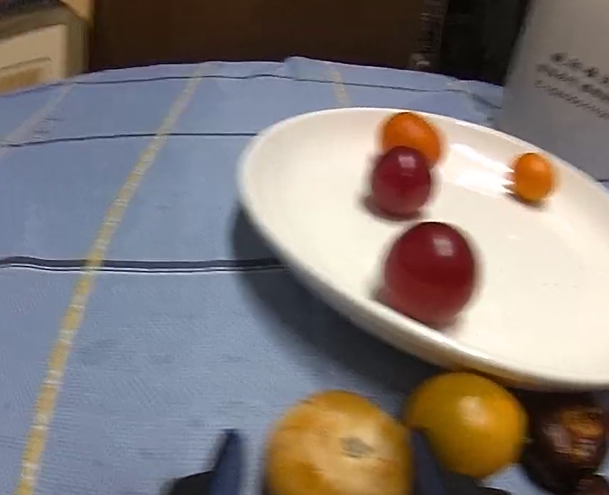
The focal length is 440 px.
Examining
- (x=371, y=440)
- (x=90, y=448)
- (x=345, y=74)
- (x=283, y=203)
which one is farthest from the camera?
(x=345, y=74)

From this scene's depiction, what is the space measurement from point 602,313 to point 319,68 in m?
0.437

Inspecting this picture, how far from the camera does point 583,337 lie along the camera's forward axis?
0.177 m

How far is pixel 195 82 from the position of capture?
0.445 metres

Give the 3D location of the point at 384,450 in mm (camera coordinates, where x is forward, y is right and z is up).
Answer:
(103, 21, -52)

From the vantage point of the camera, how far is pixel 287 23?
0.994 m

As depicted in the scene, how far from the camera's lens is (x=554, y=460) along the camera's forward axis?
0.384ft

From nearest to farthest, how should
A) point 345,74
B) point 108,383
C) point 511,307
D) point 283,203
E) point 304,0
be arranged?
point 108,383 → point 511,307 → point 283,203 → point 345,74 → point 304,0

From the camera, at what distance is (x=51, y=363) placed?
0.151 m

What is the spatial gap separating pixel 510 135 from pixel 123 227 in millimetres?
373

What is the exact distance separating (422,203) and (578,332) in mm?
106

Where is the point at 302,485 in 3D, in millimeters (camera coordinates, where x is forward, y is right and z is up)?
(98, -1, -59)

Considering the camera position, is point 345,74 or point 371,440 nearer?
point 371,440

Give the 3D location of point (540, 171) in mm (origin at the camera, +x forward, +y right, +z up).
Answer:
(264, 158, 58)

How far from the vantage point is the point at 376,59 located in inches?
42.13

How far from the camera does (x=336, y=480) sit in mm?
97

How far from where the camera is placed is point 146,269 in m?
0.199

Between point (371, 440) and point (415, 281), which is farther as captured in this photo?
point (415, 281)

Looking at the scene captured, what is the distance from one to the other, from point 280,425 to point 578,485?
0.103m

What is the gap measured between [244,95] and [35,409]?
355 millimetres

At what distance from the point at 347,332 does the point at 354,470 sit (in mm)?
80

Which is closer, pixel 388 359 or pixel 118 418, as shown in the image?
pixel 118 418

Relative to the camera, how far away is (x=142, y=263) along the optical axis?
202 millimetres
